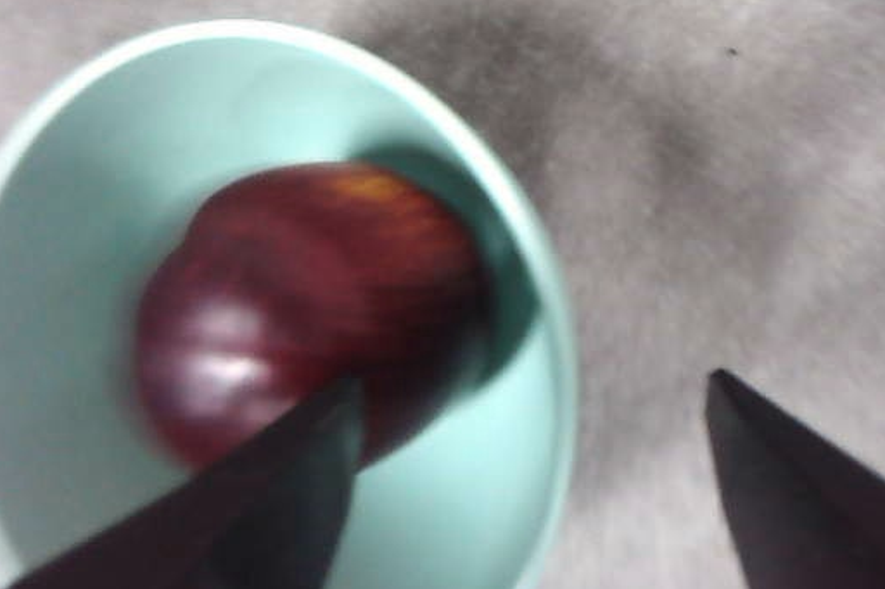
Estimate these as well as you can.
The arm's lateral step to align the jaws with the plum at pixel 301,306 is 3.6 centimeters to the left.
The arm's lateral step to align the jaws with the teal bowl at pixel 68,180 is 8.3 centimeters to the left.
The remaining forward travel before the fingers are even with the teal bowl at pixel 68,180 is 2.8 centimeters.
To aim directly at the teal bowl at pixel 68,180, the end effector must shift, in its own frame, up.
